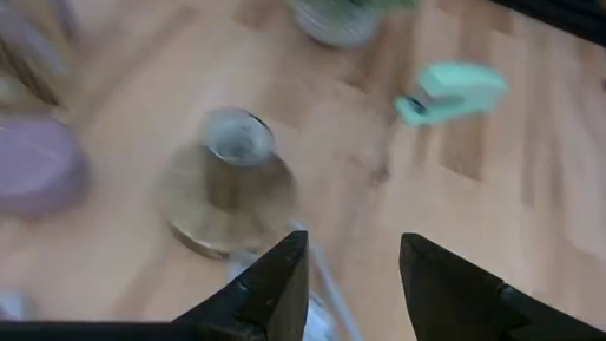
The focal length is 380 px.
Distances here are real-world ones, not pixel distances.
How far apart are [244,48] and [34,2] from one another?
174mm

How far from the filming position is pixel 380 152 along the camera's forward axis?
1.105 feet

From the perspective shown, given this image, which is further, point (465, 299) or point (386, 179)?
point (386, 179)

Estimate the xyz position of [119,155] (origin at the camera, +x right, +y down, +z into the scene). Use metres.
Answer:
(-0.135, -0.011, 0.281)

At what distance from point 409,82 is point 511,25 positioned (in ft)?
0.762

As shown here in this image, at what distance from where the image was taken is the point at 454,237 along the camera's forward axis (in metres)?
0.304

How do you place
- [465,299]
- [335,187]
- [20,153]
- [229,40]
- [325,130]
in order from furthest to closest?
1. [229,40]
2. [325,130]
3. [335,187]
4. [20,153]
5. [465,299]

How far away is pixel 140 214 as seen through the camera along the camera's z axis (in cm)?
26.2

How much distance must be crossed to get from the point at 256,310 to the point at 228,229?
0.207 m

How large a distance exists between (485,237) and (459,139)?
0.340ft

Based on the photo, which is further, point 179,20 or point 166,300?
point 179,20

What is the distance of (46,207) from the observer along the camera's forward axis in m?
0.232

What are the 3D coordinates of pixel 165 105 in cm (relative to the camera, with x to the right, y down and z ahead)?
(-11.3, -5.3, 31.5)

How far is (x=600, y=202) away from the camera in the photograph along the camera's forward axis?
1.199 ft

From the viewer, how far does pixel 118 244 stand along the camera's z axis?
0.248 m

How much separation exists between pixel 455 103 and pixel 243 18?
0.760 ft

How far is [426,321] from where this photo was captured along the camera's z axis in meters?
0.082

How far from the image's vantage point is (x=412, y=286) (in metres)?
0.090

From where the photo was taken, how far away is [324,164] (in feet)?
1.039

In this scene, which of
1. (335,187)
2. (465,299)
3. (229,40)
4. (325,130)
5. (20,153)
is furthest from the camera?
(229,40)

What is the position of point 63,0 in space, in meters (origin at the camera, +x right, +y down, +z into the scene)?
(-0.195, -0.138, 0.313)

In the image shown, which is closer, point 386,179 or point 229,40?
point 386,179

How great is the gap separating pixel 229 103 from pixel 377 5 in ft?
0.499
